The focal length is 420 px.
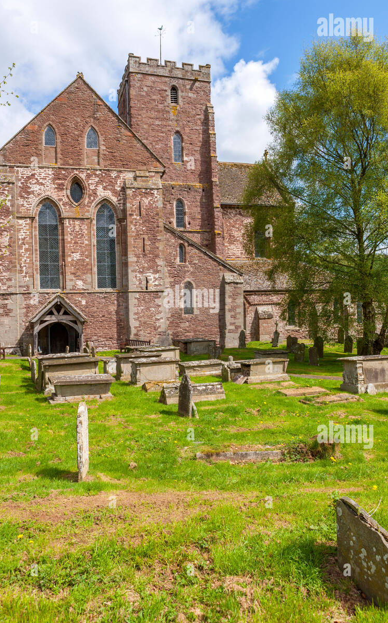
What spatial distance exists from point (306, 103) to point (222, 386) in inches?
630

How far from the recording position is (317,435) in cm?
837

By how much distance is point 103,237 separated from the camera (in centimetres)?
2481

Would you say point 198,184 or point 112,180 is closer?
point 112,180

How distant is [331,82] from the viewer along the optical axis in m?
19.8

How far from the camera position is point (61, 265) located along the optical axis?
940 inches

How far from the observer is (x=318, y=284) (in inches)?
819

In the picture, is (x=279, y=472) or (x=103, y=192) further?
(x=103, y=192)

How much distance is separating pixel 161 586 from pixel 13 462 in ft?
15.2

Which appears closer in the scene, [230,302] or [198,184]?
[230,302]

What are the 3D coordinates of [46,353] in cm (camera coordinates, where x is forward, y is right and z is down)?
(2398, -858, 245)

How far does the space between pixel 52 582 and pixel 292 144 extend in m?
22.3

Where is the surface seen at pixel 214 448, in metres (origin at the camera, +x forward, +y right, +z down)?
(8.41, 0.42, 2.81)

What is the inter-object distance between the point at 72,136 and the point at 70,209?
422cm

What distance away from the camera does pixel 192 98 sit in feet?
109

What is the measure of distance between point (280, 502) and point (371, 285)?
46.8ft

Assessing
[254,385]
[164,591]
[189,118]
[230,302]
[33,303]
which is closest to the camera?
[164,591]

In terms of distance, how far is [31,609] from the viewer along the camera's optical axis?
11.5 ft

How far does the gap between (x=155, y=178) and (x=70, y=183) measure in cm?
503

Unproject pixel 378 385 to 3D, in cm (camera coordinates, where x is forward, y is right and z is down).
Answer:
(1401, 625, 250)

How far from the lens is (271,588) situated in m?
3.87

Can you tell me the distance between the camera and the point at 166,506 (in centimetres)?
558

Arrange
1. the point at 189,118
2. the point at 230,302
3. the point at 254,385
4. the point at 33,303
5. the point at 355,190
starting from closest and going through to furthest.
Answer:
1. the point at 254,385
2. the point at 355,190
3. the point at 33,303
4. the point at 230,302
5. the point at 189,118
